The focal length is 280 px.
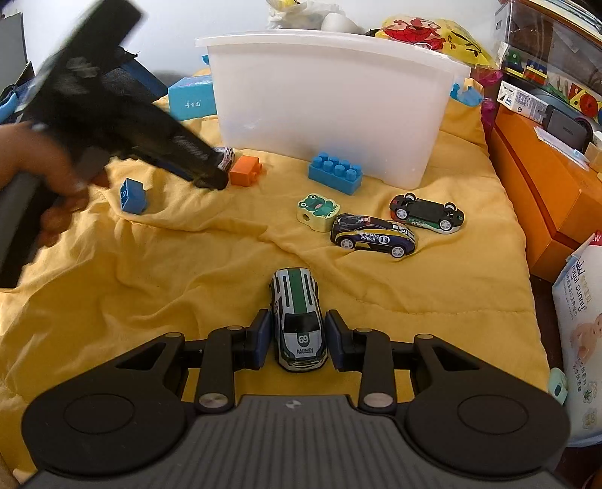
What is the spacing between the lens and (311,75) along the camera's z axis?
0.690ft

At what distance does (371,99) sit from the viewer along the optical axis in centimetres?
20.8

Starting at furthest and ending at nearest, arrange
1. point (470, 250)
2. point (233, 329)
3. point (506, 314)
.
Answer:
point (470, 250) > point (506, 314) > point (233, 329)

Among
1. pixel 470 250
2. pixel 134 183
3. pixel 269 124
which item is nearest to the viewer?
pixel 470 250

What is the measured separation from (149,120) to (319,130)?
171 millimetres

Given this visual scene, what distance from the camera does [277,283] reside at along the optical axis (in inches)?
5.99

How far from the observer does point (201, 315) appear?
14.6cm

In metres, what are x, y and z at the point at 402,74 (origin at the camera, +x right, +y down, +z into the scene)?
(0.083, -0.143, 0.179)

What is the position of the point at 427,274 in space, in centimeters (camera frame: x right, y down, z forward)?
(8.9, 1.5, 17.9)

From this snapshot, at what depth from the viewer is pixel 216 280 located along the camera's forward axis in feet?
0.547

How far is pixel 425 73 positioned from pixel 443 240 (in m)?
0.135

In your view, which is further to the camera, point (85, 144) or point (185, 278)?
point (185, 278)

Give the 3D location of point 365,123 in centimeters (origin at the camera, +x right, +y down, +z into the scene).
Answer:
(6.0, -11.6, 22.7)

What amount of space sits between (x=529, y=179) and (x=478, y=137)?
130mm

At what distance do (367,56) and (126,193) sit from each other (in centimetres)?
23.1

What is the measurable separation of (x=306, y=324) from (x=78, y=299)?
16.2cm

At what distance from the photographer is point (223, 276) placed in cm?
16.9

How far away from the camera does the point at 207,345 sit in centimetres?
8.3

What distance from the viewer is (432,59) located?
15.5 centimetres

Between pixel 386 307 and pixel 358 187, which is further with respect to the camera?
pixel 358 187

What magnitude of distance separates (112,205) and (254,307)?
18.1 centimetres

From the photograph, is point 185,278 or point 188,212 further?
point 188,212

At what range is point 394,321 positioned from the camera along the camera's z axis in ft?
0.509
